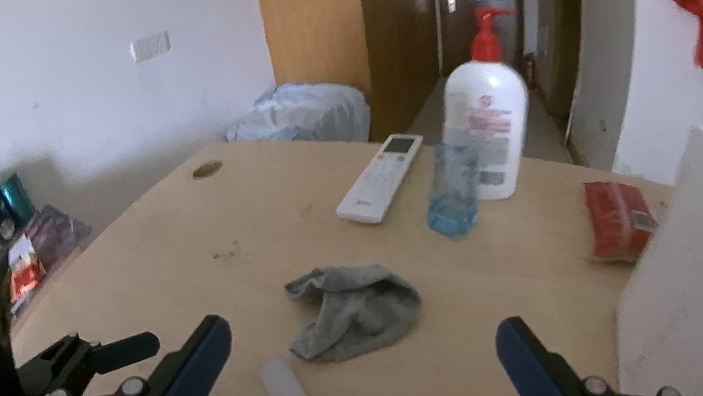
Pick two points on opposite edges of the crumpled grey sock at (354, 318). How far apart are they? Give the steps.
Real span: about 6.2 cm
Endpoints: (350, 266), (358, 356)
Span in pixels = sqrt((358 - 350)^2 + (356 - 266)^2) = 90 px
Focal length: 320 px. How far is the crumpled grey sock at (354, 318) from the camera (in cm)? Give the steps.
Depth = focal length * real span / span in pixels = 320 * 6.2 / 90 = 22.0 cm
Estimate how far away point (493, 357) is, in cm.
18.8
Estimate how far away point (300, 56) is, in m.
1.490
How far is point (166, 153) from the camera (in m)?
1.084
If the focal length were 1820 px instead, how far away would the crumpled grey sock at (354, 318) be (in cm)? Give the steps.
Depth = focal length * real span / span in pixels = 1820 * 6.2 / 90 = 125.4 cm
